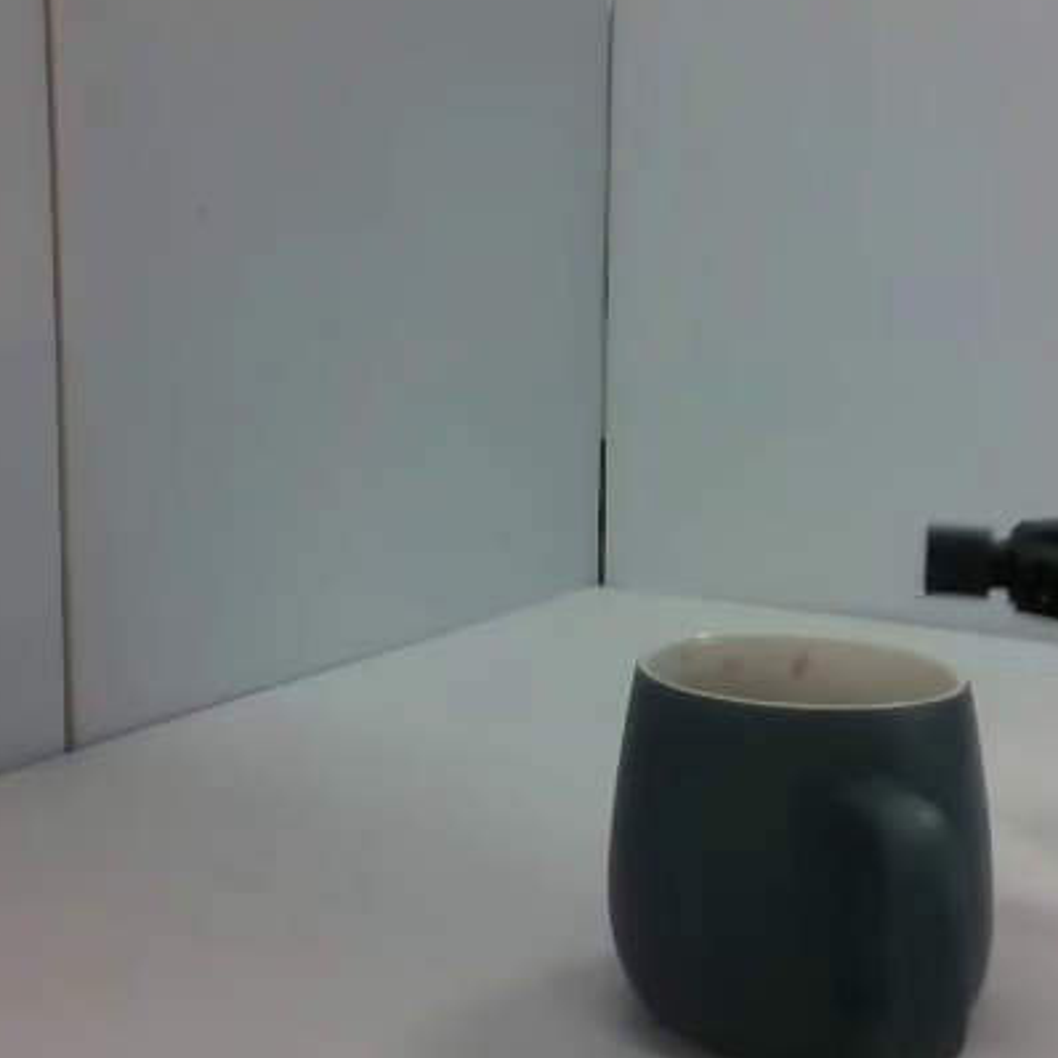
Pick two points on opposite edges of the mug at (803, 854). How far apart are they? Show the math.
Actual size ≈ 9.0 cm
Endpoints: (612, 854), (990, 854)
Size in the image = 990 - 612 = 378 px
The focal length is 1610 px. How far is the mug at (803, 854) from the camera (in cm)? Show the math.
Depth = focal length * actual size / size in the image = 1610 * 9.0 / 378 = 38.3 cm
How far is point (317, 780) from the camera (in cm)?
59.7
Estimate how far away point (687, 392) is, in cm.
90.1
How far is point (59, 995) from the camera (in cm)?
42.3
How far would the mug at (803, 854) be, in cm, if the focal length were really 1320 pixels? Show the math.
Depth = focal length * actual size / size in the image = 1320 * 9.0 / 378 = 31.4 cm
